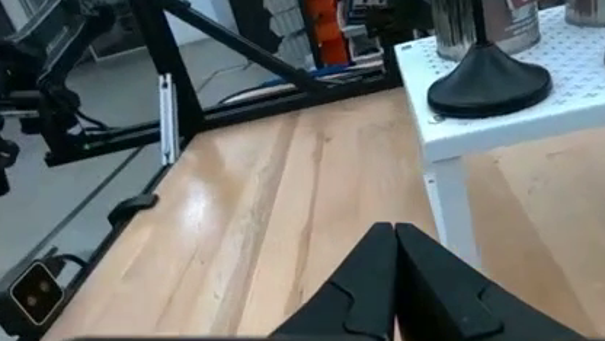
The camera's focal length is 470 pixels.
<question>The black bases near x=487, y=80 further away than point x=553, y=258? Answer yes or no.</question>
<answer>No.</answer>
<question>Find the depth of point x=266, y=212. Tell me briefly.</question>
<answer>Point x=266, y=212 appears at a camera distance of 56.5 cm.</answer>
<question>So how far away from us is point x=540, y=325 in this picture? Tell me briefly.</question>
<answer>The range from the camera to point x=540, y=325 is 5.9 cm.</answer>
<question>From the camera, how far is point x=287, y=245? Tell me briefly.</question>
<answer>Point x=287, y=245 sits 49.4 cm from the camera.</answer>
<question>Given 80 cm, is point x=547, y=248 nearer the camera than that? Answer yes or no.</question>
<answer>Yes.</answer>
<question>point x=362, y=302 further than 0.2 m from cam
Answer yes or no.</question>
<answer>No.</answer>
